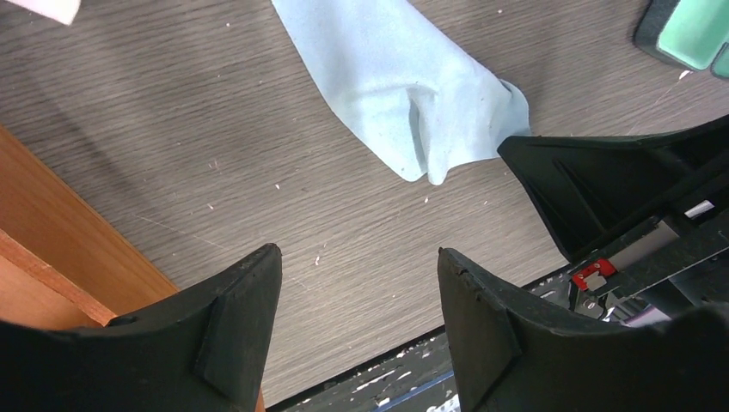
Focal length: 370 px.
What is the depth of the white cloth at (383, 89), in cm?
17.7
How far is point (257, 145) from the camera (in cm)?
18.2
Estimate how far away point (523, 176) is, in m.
0.216
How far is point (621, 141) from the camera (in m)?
0.167
